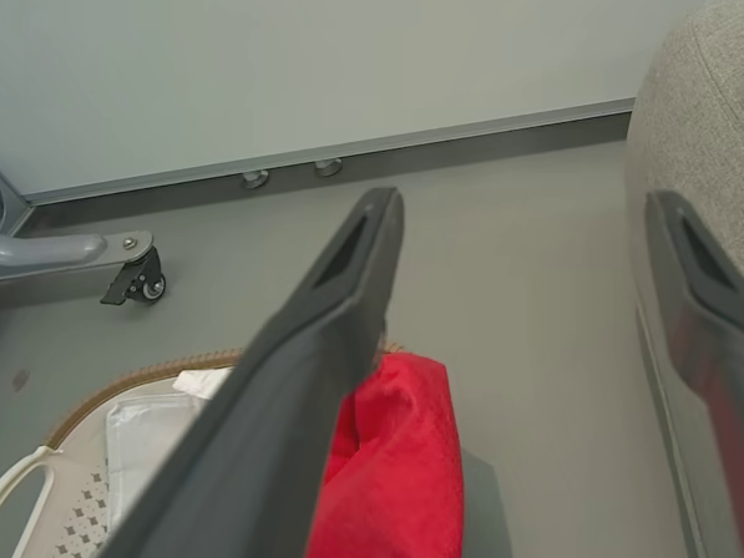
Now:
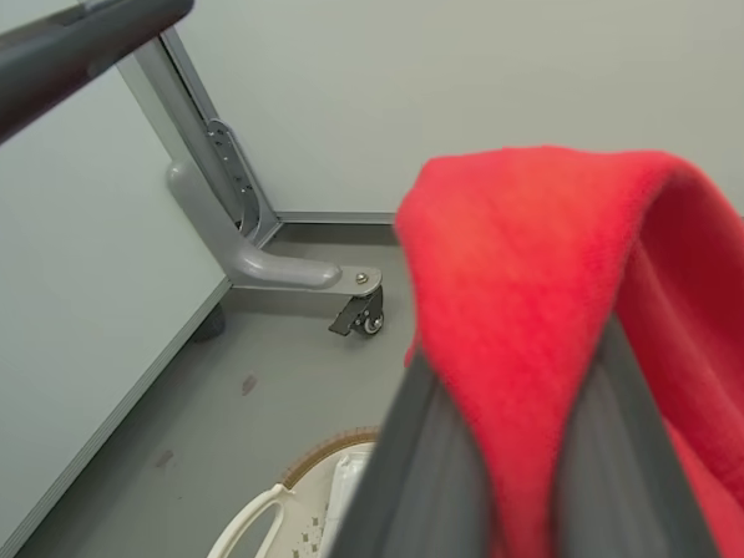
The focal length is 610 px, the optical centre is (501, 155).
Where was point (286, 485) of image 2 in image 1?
[50, 445]
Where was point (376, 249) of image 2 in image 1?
[149, 217]
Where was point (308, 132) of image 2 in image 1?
[41, 97]
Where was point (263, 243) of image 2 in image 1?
[14, 231]
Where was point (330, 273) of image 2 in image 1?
[93, 244]
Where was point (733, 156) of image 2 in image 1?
[484, 60]
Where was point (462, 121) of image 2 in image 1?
[214, 61]
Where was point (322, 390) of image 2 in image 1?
[105, 365]
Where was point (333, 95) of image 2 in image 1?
[60, 51]
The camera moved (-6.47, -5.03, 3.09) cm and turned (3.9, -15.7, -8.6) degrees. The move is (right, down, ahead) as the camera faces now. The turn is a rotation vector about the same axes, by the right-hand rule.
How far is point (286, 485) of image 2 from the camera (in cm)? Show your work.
Same point in image 1: (50, 445)
Lens distortion: too large to triangulate
Depth ≈ 45.2 cm
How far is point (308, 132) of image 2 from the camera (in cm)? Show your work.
Same point in image 1: (41, 97)
Lens distortion: too large to triangulate
Depth ≈ 78.3 cm
